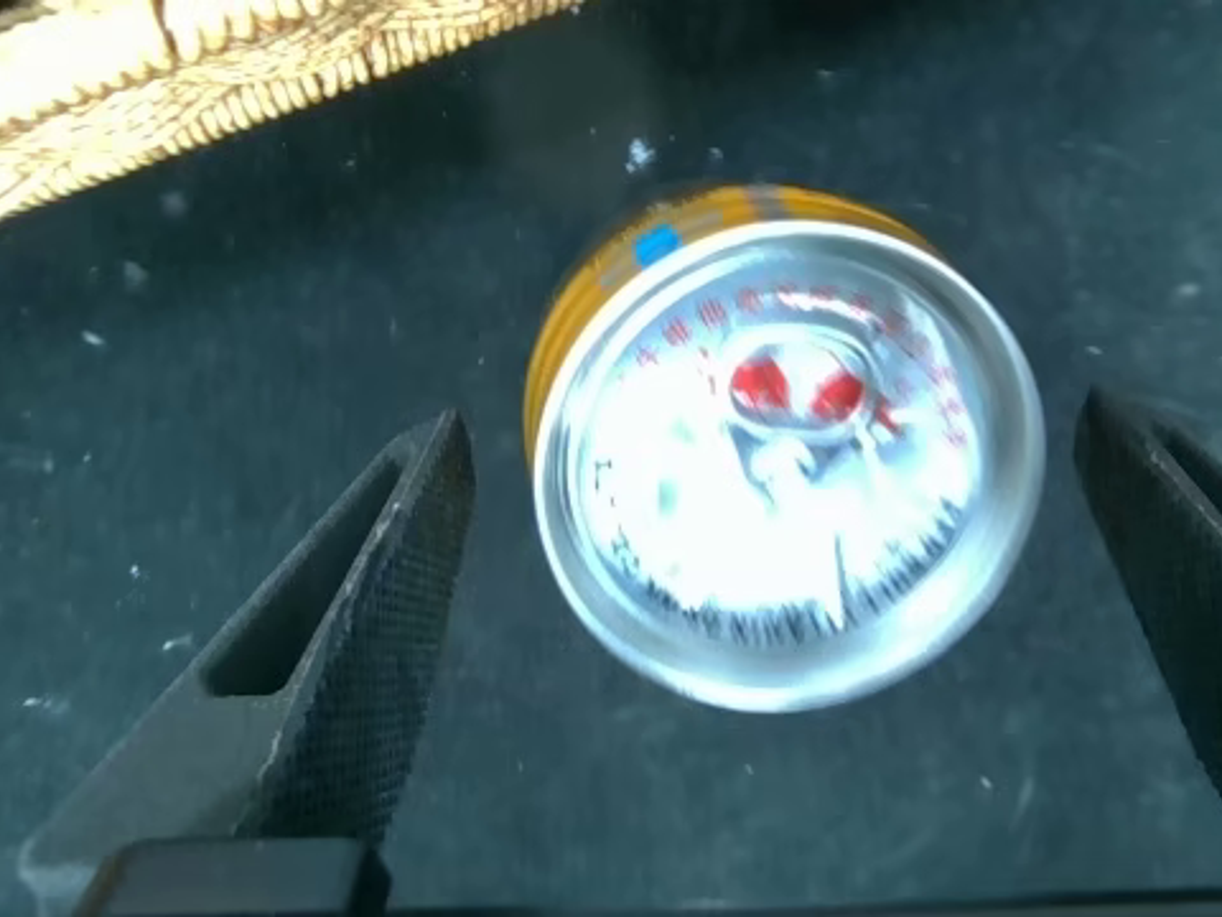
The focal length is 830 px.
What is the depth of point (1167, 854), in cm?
24.0
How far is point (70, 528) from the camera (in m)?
0.176
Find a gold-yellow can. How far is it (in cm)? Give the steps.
Position in the image: (787, 462)
Edges: (525, 449), (1042, 449)
Span in pixels = 1042 - 525 = 517 px
Physical span ≈ 6.0 cm
Distance = focal length · physical span / span in pixels = 830 · 6.0 / 517 = 9.6 cm
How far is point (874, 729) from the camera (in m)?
0.215
